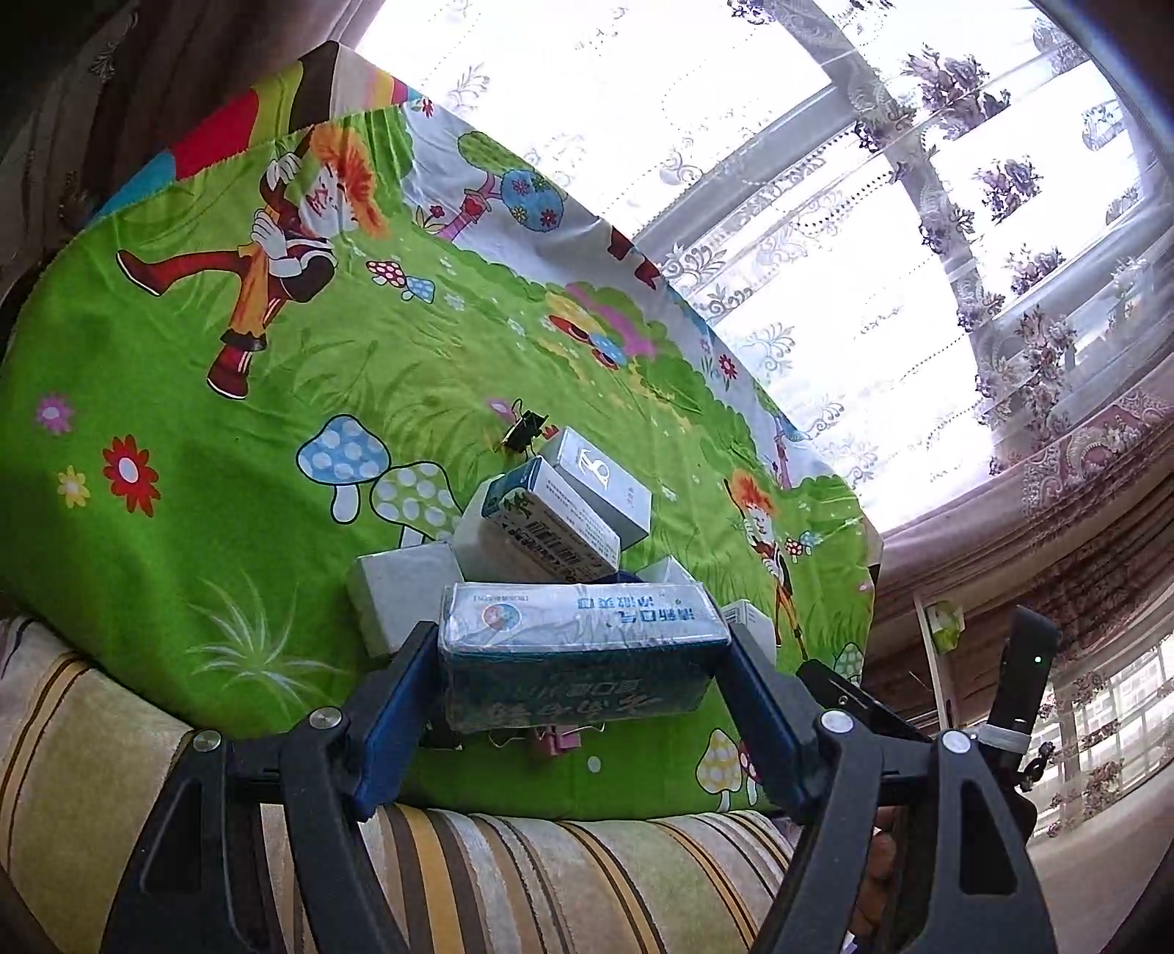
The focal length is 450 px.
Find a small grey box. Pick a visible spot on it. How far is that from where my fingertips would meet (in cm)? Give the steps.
Where the fingertips would meet: at (578, 625), depth ≈ 13.1 cm
Small grey box: at (593, 475), depth ≈ 29.1 cm
Forward = object depth − fingertip depth = 29.1 − 13.1 = 16.0 cm
Right of the fingertips ≈ 0.9 cm
Down from the fingertips ≈ -5.6 cm
Distance = √(forward² + right² + down²) = √(16.0² + 0.9² + (-5.6)²) = 17.0 cm
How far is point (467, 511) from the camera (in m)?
0.237
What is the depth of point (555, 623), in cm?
10.2
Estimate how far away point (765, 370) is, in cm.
74.0
